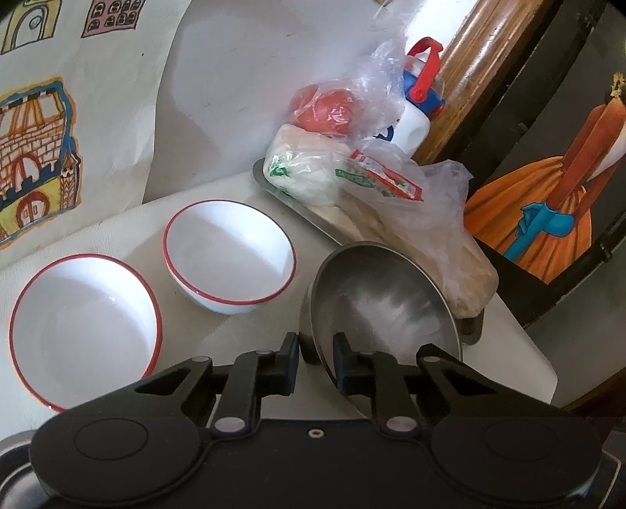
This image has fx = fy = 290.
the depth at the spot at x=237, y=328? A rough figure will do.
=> Approximately 19 centimetres.
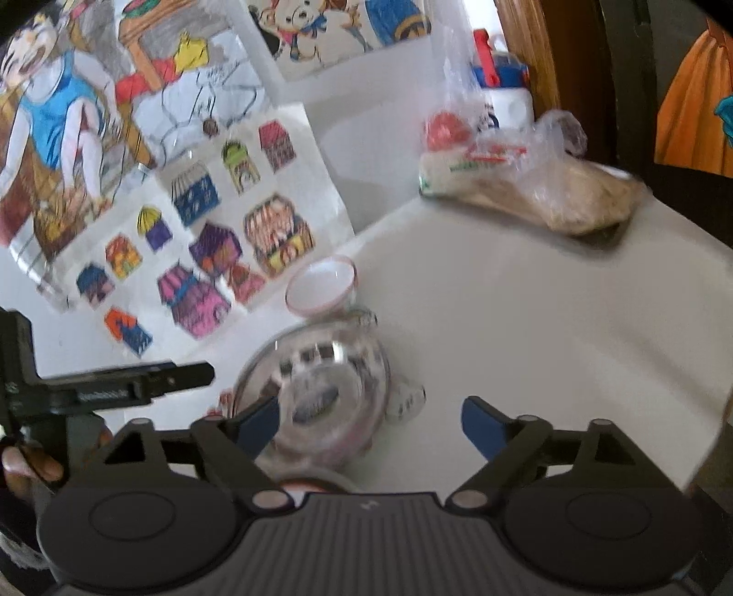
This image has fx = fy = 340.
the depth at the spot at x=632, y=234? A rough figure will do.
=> Approximately 31 centimetres.
